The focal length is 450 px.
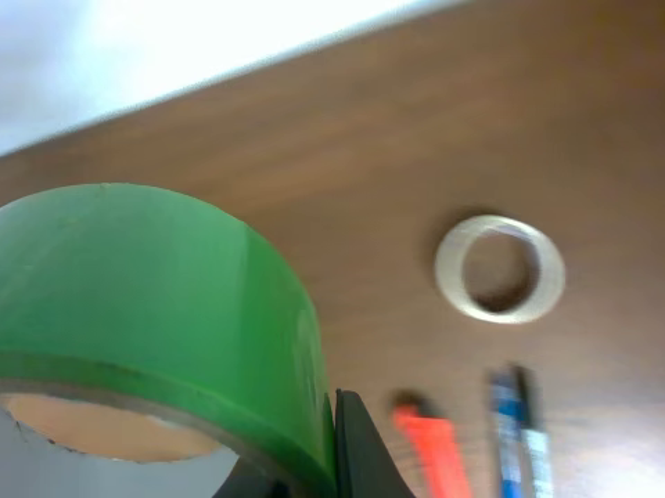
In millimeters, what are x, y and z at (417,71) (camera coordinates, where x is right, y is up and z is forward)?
(88, 185, 468)

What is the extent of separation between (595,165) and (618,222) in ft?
0.189

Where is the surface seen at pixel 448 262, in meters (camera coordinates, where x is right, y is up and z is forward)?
(0.110, -0.013, 0.432)

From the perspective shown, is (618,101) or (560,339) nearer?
(560,339)

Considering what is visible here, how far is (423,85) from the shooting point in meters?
0.465

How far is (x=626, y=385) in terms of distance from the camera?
398 millimetres

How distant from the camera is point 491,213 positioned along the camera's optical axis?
0.435 metres

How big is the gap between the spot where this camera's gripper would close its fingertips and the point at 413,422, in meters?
0.350

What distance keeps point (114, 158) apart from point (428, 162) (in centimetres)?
34.2

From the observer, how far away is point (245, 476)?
0.061 m

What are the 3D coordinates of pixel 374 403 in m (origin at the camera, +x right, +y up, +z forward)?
(0.039, -0.143, 0.419)

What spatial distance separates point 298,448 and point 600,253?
43.5cm

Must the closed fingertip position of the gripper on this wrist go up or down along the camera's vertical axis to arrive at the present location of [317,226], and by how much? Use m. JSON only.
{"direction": "up", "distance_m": 0.057}

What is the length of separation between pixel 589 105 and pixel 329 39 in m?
0.267

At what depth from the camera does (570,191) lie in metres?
0.431

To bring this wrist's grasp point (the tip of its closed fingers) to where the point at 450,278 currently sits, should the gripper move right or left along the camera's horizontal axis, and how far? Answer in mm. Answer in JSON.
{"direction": "right", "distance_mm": 115}

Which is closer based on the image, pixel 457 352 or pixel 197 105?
pixel 457 352

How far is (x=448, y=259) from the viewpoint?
17.04 inches

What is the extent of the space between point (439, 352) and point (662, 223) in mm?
235

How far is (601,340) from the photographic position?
406mm

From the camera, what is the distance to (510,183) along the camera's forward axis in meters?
0.438

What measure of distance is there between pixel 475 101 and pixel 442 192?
101 millimetres

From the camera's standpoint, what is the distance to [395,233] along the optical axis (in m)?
0.443

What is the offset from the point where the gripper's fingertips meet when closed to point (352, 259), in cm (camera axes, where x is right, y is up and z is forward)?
(2.3, 2.4, 34.9)

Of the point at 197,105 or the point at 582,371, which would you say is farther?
the point at 197,105
